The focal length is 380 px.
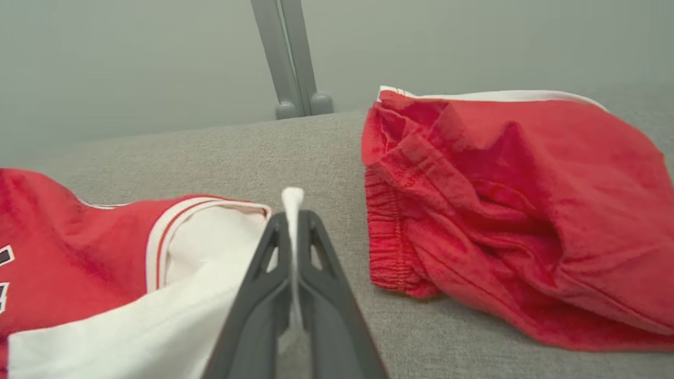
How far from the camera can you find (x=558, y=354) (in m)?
0.163

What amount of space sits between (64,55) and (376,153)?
0.621 m

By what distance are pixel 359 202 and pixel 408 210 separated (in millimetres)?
59

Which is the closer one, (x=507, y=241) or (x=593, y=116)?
(x=507, y=241)

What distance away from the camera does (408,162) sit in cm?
16.4

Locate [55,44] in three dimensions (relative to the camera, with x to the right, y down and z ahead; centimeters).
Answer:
(-44.9, -23.5, 53.7)

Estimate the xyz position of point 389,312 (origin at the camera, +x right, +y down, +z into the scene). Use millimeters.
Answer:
(24, 58, 180)

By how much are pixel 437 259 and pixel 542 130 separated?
86 mm

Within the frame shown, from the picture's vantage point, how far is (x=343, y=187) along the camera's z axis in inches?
9.79

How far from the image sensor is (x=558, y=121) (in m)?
0.206

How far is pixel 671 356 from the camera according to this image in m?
0.159

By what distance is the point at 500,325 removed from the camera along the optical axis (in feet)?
0.567

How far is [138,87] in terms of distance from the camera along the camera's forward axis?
23.24 inches

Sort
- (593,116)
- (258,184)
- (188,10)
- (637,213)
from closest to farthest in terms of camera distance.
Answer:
(637,213) → (593,116) → (258,184) → (188,10)

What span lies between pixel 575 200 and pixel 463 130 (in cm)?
4.9

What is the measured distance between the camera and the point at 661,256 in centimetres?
14.7

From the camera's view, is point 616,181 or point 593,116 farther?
point 593,116

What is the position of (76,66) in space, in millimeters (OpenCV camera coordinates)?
(-431, -206, 563)

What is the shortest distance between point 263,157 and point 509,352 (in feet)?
0.669

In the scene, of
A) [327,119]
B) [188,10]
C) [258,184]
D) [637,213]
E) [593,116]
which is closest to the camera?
[637,213]

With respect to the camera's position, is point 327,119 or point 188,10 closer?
point 327,119

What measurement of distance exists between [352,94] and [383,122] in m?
0.412

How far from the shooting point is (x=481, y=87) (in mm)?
598
